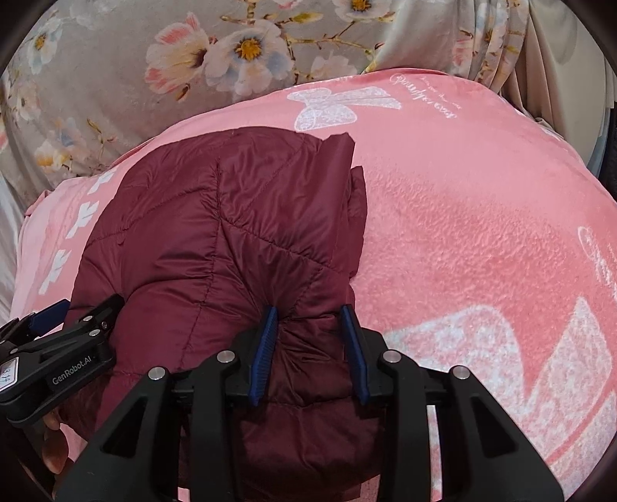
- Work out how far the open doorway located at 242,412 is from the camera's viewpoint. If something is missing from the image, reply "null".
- null
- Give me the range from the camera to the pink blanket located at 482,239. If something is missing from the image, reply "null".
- The distance between the lens and the pink blanket located at 482,239 is 156 millimeters.
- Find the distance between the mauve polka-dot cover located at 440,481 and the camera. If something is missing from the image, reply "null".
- null
